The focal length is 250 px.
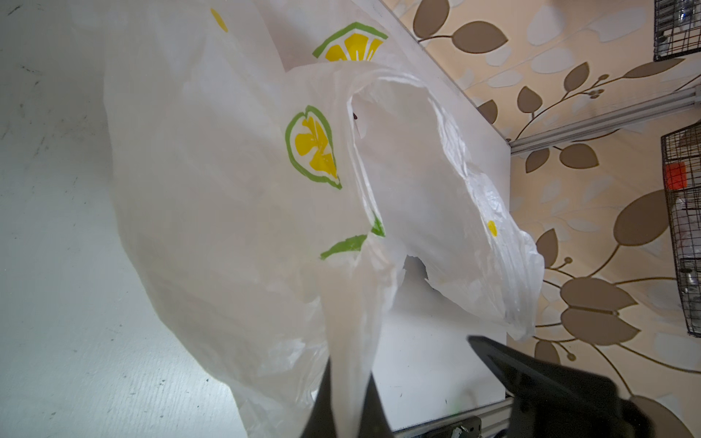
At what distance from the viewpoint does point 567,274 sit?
665mm

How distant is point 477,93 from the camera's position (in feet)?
2.204

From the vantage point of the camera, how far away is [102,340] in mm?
210

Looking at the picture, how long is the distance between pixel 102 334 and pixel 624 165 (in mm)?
1041

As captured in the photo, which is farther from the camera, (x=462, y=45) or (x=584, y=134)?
(x=584, y=134)

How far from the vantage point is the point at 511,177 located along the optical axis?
84.7 centimetres

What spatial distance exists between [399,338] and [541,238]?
23.35 inches

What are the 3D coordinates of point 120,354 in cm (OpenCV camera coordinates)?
(-20.4, 11.2, 21.7)

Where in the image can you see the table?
(57, 265)

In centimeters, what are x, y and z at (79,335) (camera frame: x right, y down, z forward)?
(-22.6, 9.0, 20.2)

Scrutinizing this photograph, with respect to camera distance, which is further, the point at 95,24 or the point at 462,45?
the point at 462,45

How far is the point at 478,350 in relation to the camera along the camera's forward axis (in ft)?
0.534

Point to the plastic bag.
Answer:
[212, 190]

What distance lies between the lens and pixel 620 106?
632mm

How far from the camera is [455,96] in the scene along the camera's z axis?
619 mm

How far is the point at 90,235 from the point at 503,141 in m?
0.955

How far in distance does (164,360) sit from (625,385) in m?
0.877

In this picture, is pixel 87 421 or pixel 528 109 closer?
pixel 87 421

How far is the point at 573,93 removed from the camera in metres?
0.621
